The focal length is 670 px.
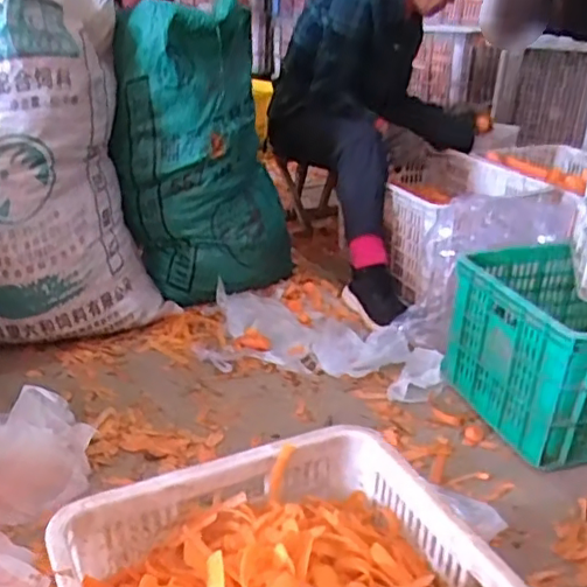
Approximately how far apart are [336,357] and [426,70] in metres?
1.63

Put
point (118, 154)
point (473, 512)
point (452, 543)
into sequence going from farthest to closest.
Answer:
point (118, 154) > point (473, 512) > point (452, 543)

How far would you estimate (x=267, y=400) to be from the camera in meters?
1.25

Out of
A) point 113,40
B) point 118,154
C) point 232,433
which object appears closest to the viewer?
point 232,433

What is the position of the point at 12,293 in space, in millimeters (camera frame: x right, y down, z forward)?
(-552, 2, 1307)

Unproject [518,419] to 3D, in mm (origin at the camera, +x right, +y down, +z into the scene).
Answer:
(383, 217, 1135)

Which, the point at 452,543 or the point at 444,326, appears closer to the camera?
the point at 452,543

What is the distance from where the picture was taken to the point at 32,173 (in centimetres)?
129.0

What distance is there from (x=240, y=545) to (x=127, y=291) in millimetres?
916

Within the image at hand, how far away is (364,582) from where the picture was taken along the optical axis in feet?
2.01

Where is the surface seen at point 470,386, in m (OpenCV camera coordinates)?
(0.332, 0.177, 1.253)

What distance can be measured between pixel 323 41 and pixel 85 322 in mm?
967

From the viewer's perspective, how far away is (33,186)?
1295 millimetres

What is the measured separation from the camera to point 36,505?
0.97m

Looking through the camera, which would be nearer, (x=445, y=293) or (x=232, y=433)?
(x=232, y=433)

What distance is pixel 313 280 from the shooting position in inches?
68.14

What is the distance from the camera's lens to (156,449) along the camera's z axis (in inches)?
43.56

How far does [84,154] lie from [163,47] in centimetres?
26.1

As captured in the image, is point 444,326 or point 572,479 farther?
point 444,326

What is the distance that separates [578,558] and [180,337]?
2.905 feet

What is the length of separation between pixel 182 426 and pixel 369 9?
1.20 meters

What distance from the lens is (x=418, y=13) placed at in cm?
199.8

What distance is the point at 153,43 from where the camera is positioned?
1361 millimetres
